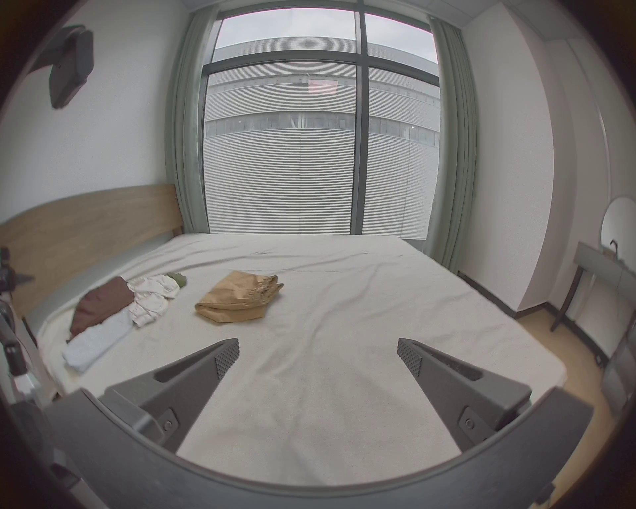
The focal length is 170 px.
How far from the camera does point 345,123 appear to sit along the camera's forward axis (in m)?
1.235

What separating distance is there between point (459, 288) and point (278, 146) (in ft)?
5.137

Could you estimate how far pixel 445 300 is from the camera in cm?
54.7

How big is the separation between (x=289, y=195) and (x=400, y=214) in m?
0.980

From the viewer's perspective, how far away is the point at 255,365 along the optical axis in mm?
335

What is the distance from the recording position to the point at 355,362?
346mm

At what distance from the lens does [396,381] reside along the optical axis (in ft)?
0.955

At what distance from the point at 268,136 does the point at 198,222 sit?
3.151ft

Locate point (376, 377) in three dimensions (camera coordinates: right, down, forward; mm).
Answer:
(126, 260, 306)

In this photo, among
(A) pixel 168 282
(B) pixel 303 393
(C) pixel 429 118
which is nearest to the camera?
(B) pixel 303 393

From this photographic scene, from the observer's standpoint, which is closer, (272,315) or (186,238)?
(272,315)

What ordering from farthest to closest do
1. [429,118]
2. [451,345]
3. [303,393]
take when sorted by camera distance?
[429,118] > [451,345] > [303,393]

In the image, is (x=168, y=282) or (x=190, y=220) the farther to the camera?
(x=190, y=220)

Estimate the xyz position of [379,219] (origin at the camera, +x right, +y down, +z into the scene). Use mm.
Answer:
(539, -302, 1411)

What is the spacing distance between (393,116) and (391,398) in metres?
1.735

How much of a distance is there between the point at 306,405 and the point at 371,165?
58.66 inches

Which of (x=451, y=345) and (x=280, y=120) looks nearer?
(x=451, y=345)

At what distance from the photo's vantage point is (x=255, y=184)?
1.366 meters

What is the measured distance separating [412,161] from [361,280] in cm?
121.4

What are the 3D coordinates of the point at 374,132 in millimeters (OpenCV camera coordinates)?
(463, -990, 1165)

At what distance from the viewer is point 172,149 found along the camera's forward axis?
103.8cm

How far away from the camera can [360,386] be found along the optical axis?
11.49 inches

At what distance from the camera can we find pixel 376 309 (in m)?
0.523
